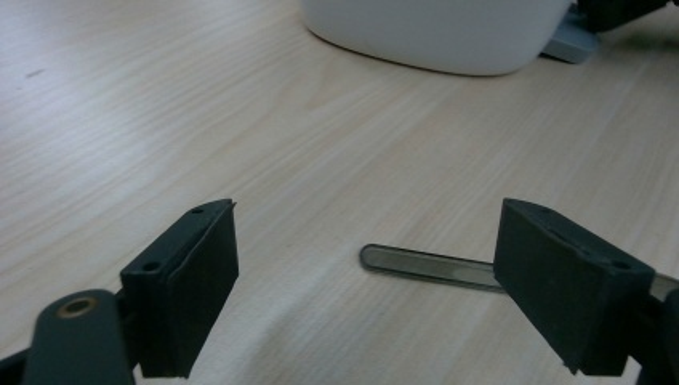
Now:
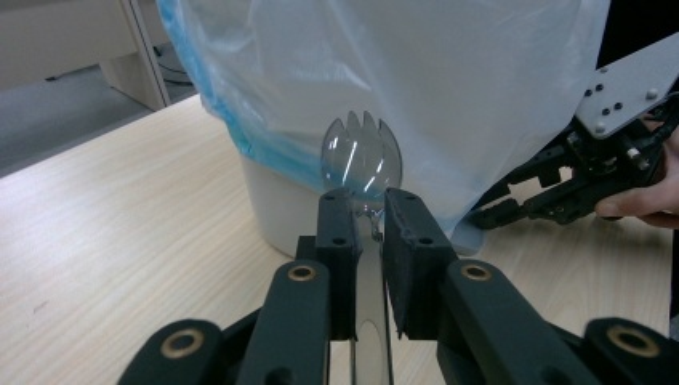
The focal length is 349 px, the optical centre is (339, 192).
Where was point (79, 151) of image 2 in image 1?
out of view
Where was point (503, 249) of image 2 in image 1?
[621, 61]
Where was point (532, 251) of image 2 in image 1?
[661, 65]
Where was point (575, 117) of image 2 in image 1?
out of view
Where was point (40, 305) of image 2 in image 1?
[35, 72]
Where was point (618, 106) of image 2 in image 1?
out of view
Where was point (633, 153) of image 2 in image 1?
out of view
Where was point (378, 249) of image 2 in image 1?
moved
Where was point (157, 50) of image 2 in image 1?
out of view
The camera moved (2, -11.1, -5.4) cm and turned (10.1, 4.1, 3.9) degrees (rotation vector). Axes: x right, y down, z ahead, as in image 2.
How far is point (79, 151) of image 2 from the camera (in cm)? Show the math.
Same point in image 1: out of view, so can't triangulate
Estimated depth ≈ 41.3 cm
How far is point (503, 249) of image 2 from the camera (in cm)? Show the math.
Same point in image 1: (621, 61)
Lens distortion: small
With the camera's turn undone = (621, 61) rotated by (-10.1, -4.1, -3.9) degrees = (563, 116)
Parallax in y = 116 − 249 = -133 px
Pixels from centre = 116 − 192 = -76 px
Depth = (focal length × move down − pixels from centre × move ahead) / parallax = (349 × (-11.1) − (-76) × (-5.4)) / (-133) = (-3873.9 − 410.4) / (-133) = -4284.3 / (-133) = 32.2 cm
